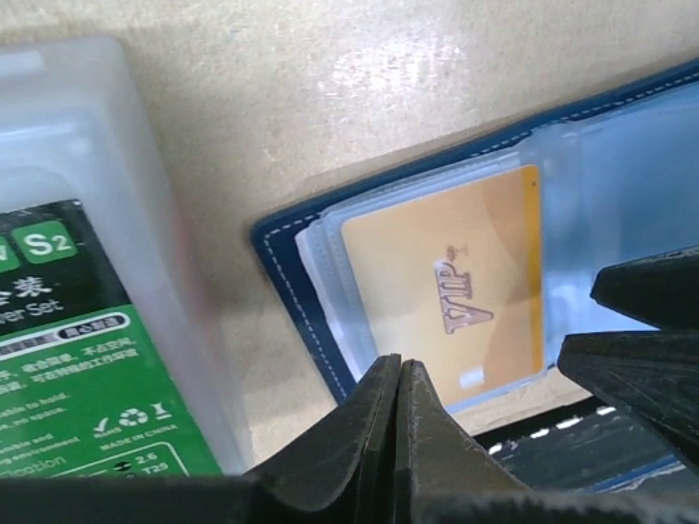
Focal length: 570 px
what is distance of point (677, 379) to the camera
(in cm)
That's 12.4 centimetres.
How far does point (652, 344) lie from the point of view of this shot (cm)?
12.7 centimetres or so.
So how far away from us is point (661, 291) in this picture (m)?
Its depth is about 0.148 metres.
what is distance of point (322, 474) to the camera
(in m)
Depth: 0.076 metres.
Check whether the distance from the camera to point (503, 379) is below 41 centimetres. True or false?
true
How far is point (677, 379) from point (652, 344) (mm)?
Just about 10 millimetres.
